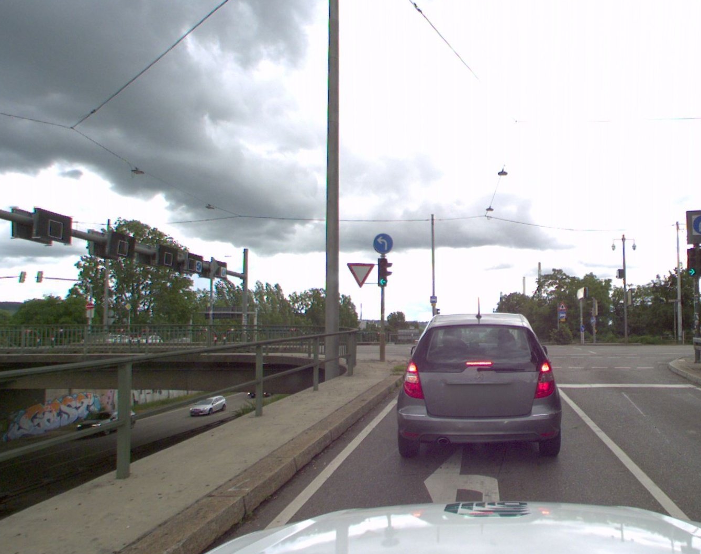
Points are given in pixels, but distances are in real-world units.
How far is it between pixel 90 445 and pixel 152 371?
2319 cm

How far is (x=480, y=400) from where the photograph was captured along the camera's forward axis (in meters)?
4.95

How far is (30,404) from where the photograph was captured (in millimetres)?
45098

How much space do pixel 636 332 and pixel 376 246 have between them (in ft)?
138

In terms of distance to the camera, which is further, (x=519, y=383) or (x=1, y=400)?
(x=1, y=400)

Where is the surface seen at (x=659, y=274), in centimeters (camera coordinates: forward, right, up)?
(4540, 3094, 43)

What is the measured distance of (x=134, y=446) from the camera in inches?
1496

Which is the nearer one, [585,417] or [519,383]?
[519,383]

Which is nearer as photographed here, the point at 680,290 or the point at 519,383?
the point at 519,383

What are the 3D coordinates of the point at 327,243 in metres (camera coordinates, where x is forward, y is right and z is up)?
(12.39, -0.38, 0.75)

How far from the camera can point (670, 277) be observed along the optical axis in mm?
42923

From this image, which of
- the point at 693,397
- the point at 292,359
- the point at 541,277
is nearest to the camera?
the point at 693,397

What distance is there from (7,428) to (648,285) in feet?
194

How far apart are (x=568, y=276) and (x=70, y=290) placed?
237 feet

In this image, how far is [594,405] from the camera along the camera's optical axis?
7.68m

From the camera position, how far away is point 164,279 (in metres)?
87.8

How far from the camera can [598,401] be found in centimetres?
806

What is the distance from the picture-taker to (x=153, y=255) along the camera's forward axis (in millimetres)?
33809

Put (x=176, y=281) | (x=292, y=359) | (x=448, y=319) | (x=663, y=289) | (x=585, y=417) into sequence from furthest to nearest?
1. (x=176, y=281)
2. (x=663, y=289)
3. (x=292, y=359)
4. (x=585, y=417)
5. (x=448, y=319)

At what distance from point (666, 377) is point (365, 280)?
29.3ft

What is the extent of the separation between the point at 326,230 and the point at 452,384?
25.7 ft

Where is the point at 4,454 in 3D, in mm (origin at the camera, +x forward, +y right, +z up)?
(38941, -21339, -11535)

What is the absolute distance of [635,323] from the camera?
146ft
